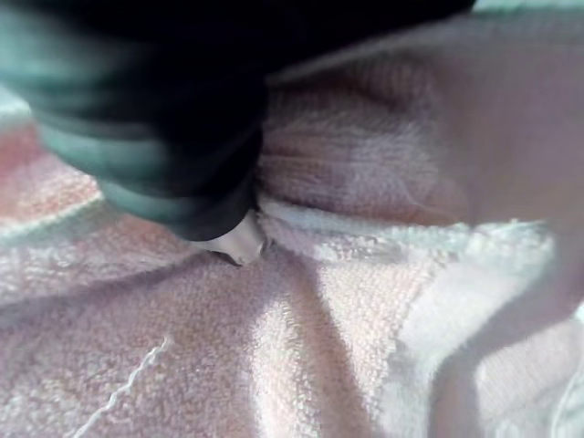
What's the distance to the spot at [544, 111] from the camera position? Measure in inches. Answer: Around 3.9 inches
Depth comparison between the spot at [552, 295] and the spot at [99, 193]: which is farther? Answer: The spot at [552, 295]
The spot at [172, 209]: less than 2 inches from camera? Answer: Nope
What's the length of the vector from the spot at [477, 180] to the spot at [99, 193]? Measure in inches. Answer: Around 4.7 inches
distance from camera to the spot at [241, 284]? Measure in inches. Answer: Around 3.4 inches
